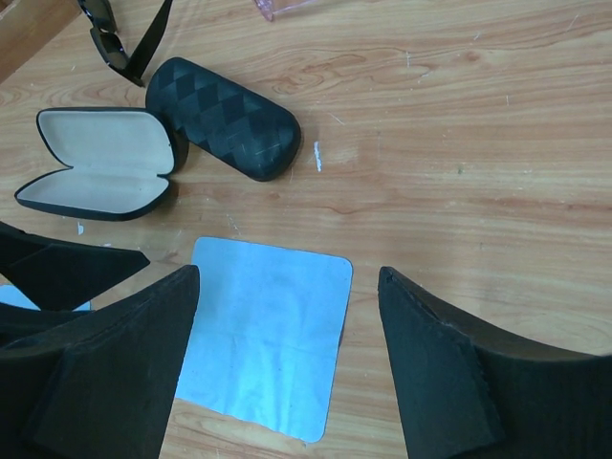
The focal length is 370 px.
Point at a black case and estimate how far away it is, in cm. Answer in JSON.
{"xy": [228, 120], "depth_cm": 28.9}
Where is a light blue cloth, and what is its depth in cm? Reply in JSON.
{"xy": [262, 354], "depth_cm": 28.6}
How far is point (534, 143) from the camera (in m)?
0.251
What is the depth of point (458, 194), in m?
0.261
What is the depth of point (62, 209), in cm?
31.6
